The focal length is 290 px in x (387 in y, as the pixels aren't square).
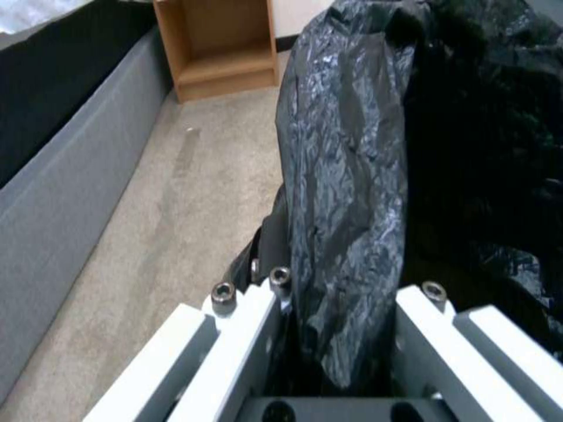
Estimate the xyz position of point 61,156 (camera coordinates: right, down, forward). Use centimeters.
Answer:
(-44.9, -8.5, 57.8)

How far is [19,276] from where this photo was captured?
47.3cm

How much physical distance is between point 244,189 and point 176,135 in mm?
370

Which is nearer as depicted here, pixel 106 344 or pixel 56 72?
pixel 106 344

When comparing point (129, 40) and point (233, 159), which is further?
point (129, 40)

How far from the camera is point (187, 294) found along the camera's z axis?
539 mm

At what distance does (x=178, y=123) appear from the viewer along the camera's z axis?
0.996 m

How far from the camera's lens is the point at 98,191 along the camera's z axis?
677 millimetres

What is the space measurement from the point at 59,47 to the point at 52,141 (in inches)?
6.85

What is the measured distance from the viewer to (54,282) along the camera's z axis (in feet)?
1.760

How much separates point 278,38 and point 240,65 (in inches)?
12.67

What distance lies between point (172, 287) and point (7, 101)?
38.5 centimetres

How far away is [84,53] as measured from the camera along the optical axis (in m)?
0.719

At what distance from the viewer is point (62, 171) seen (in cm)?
57.7

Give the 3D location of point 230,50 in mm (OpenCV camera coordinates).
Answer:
(-222, -517, 1225)

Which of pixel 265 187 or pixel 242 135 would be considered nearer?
pixel 265 187

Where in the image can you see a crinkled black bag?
(346,175)

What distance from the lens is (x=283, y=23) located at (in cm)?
129.3
